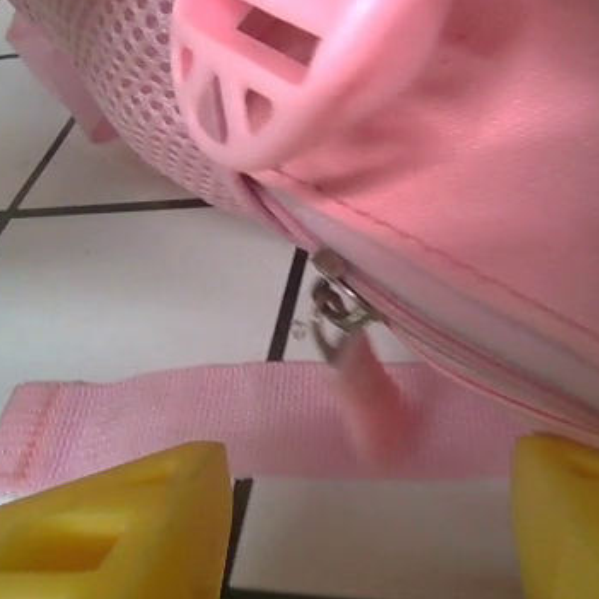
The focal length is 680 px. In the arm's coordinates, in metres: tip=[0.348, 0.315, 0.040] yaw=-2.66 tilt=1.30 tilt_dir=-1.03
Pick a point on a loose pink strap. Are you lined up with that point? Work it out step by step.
Loose pink strap: at (152, 432)
Where the gripper would land, going straight down: (409, 558)
Gap right in the image ≈ -0.053 m
Gap up in the image ≈ 0.029 m
Image right, in the arm's axes = (cos(yaw), sin(yaw)) = (cos(-2.66), sin(-2.66)) = (-0.886, -0.463)
Image up, in the arm's axes = (-sin(yaw), cos(yaw)) = (0.463, -0.886)
Move = gap right · image right + gap up · image up = -0.053 · (-0.886, -0.463) + 0.029 · (0.463, -0.886) = (0.060, -0.001) m
Target = tip + move = (0.348, 0.315) + (0.060, -0.001) = (0.408, 0.314) m
Length of the move = √(0.060² + (-0.001)²) = 0.060 m
Lined up (within 0.02 m)? 0.060 ≥ 0.02, so no
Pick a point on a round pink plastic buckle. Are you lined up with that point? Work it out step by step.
Round pink plastic buckle: at (306, 31)
Where the gripper would land, going straight down: (409, 558)
Gap right in the image ≈ 0.006 m, after correcting for the viewing angle (in raw pixels, the point is left of the landing spot)
Gap up in the image ≈ 0.022 m
Image right, in the arm's axes = (cos(yaw), sin(yaw)) = (cos(-2.66), sin(-2.66)) = (-0.886, -0.463)
Image up, in the arm's axes = (-sin(yaw), cos(yaw)) = (0.463, -0.886)
Move = gap right · image right + gap up · image up = 0.006 · (-0.886, -0.463) + 0.022 · (0.463, -0.886) = (0.005, -0.022) m
Target = tip + move = (0.348, 0.315) + (0.005, -0.022) = (0.353, 0.293) m
Length of the move = √(0.005² + (-0.022)²) = 0.023 m
Lined up (within 0.02 m)? 0.023 ≥ 0.02, so no
